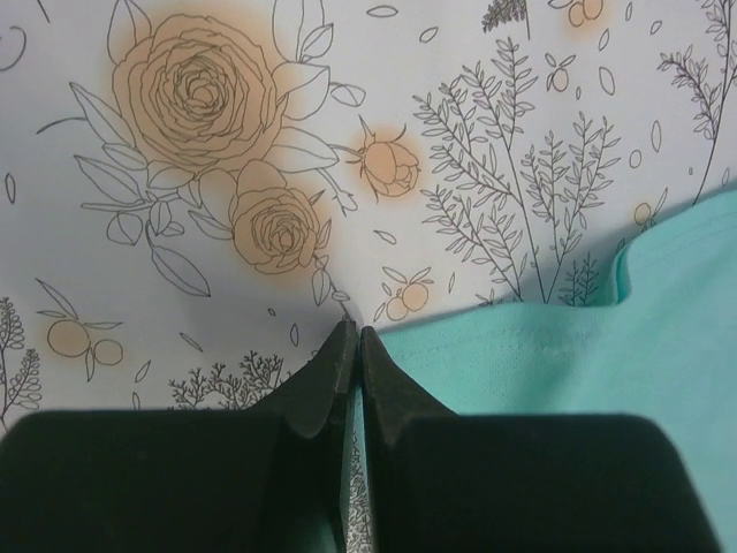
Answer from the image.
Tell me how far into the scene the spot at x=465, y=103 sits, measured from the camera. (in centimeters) 14.0 centimeters
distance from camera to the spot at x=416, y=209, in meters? 0.146 meters
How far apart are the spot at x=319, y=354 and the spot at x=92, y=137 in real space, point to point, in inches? 3.2 inches
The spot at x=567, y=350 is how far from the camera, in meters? 0.170 meters
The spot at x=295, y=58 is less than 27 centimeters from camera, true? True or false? True
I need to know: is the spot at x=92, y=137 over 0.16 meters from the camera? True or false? False
